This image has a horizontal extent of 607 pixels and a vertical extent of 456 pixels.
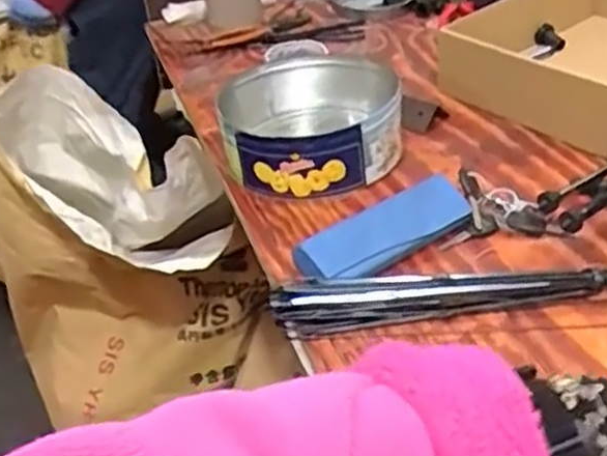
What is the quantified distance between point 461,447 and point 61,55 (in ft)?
4.755

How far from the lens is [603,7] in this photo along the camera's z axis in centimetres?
111.7

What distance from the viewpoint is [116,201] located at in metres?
1.233

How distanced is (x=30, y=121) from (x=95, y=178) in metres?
0.142

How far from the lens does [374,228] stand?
0.699 meters

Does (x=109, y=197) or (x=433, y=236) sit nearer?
(x=433, y=236)

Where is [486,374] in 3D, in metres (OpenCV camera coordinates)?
(0.084, 0.067, 0.357)

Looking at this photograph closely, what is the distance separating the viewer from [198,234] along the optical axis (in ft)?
4.174

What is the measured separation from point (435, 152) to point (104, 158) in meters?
0.588

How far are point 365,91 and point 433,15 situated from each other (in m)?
0.322

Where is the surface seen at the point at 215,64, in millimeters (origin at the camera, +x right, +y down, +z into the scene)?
(-130, -243, 1177)

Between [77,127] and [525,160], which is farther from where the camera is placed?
[77,127]

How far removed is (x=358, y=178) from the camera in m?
0.797

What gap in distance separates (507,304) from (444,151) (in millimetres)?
277

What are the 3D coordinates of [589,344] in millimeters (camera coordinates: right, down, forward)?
(220, 90, 593)

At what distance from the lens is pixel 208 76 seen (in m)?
1.179

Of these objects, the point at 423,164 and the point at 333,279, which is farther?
the point at 423,164

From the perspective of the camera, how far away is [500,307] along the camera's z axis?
633mm

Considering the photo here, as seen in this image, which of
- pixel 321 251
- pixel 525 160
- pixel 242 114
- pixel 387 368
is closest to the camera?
pixel 387 368

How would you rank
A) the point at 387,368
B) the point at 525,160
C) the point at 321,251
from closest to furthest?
the point at 387,368 < the point at 321,251 < the point at 525,160

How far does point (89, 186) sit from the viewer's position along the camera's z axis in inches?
51.60

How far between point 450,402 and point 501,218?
434 millimetres

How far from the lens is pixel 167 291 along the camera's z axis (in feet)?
4.058
